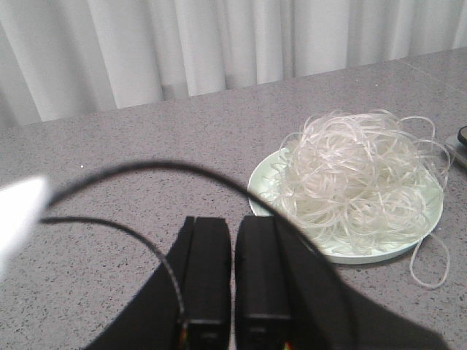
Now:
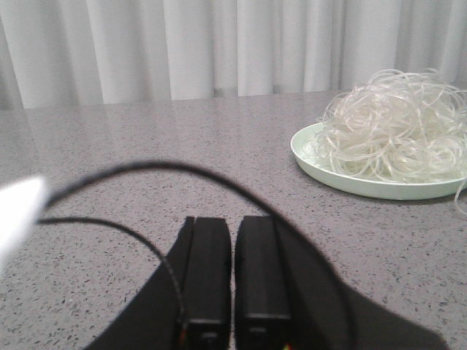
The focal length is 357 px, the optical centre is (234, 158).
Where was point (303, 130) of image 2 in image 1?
[259, 167]
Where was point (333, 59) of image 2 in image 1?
[285, 47]
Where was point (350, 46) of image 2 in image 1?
[302, 32]
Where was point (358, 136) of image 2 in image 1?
[315, 200]
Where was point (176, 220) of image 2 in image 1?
hidden
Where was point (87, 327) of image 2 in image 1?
out of view
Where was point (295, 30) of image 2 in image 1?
[243, 20]
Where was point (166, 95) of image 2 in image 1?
[110, 100]
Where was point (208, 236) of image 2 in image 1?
on the gripper
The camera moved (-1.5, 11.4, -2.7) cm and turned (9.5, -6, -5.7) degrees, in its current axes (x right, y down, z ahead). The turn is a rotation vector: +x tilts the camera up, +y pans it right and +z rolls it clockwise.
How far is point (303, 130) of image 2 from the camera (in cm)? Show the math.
Same point in image 1: (259, 167)
Lens distortion: small
With the camera's turn undone = (259, 167) rotated by (-9.5, 6, 5.7) degrees = (294, 232)
Disparity in y = 232 - 130 = 102 px
Pixels from centre = 232 - 158 = 74 px
Depth = (focal length · move down - pixels from centre · move ahead) / disparity = (357 · 11.4 - 74 · (-2.7)) / 102 = (4069.8 - (-199.8)) / 102 = 4269.6 / 102 = 41.9 cm
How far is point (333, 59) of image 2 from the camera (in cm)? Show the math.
Same point in image 1: (285, 47)
Lens distortion: small
With the camera's turn undone = (285, 47) rotated by (-9.5, 6, 5.7) degrees = (329, 115)
Disparity in y = 115 - 59 = 56 px
Pixels from centre = 115 - 158 = -43 px
Depth = (focal length · move down - pixels from centre · move ahead) / disparity = (357 · 11.4 - (-43) · (-2.7)) / 56 = (4069.8 - 116.1) / 56 = 3953.7 / 56 = 70.6 cm
